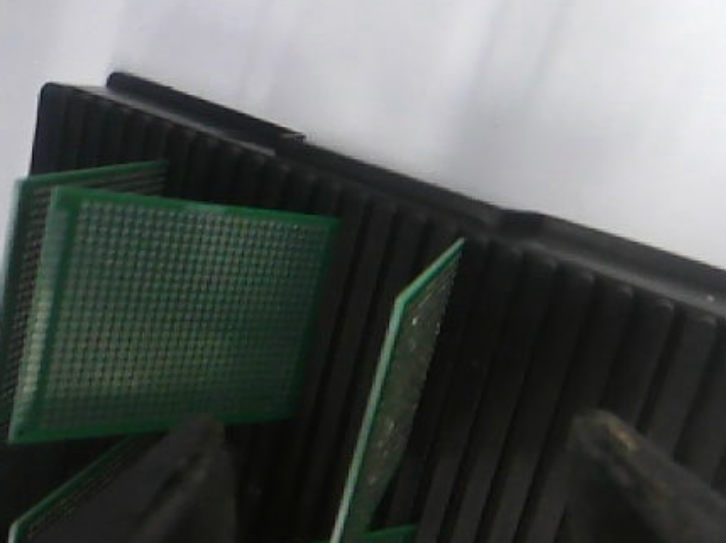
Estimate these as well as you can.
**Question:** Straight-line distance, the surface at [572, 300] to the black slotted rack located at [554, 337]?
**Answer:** I get 1.0 cm.

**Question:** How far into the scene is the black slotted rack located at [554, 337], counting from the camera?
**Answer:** The camera is 19.8 cm from the black slotted rack located at [554, 337].

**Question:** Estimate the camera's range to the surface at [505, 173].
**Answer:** About 24.2 cm from the camera.

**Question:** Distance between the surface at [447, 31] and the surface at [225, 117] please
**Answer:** Close to 8.4 cm.

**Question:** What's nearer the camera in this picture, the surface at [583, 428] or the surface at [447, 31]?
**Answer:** The surface at [583, 428], it seems.

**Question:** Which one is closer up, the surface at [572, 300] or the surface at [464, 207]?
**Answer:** Closer: the surface at [572, 300]

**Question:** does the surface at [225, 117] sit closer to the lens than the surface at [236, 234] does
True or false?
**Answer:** False.

